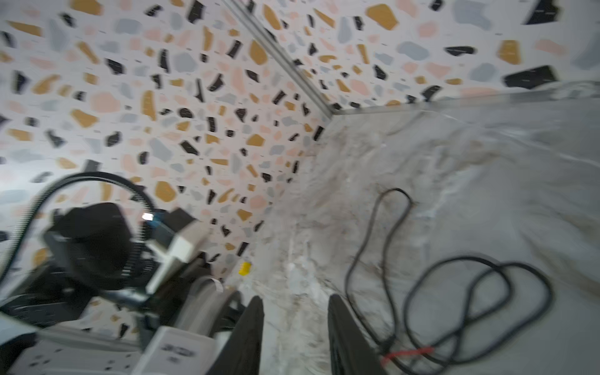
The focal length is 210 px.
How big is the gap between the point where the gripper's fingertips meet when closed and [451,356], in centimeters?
24.4

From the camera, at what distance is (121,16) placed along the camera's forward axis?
1.751 feet

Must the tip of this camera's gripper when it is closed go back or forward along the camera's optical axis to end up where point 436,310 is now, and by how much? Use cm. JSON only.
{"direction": "forward", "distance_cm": 16.0}

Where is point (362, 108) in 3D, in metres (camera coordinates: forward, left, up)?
(0.610, -0.195, 0.210)

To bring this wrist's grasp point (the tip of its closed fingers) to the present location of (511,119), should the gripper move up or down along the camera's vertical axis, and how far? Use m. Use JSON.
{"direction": "up", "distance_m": 0.139}

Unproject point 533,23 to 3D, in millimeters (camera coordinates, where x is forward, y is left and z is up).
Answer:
(266, -301, 192)

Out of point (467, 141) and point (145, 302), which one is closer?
point (145, 302)

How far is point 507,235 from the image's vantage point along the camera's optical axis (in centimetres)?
24.1

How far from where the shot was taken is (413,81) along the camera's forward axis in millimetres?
457

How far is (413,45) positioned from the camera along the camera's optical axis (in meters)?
0.39

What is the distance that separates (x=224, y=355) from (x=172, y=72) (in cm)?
71.9

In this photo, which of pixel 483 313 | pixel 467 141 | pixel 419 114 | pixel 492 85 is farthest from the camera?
pixel 419 114

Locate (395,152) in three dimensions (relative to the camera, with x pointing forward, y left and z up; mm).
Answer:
(429, -205, 63)

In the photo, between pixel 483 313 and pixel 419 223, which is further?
pixel 419 223

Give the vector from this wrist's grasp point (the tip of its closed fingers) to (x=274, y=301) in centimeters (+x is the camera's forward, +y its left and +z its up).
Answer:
(37.6, 4.5, -19.2)

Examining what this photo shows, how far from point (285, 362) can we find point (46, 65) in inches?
32.51

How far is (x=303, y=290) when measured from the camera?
425 millimetres

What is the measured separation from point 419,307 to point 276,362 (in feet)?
0.91

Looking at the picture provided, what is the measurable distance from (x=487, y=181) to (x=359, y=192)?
0.679 ft

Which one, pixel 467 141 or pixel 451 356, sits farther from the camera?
pixel 467 141

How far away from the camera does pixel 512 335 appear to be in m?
0.20

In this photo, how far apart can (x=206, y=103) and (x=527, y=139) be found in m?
0.71

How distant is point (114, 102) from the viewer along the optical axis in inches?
22.45

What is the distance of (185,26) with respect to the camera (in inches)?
22.89

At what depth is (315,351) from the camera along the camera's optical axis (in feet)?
1.12

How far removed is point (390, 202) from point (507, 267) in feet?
0.56

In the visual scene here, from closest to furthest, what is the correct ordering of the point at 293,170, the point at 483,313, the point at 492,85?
the point at 483,313 < the point at 492,85 < the point at 293,170
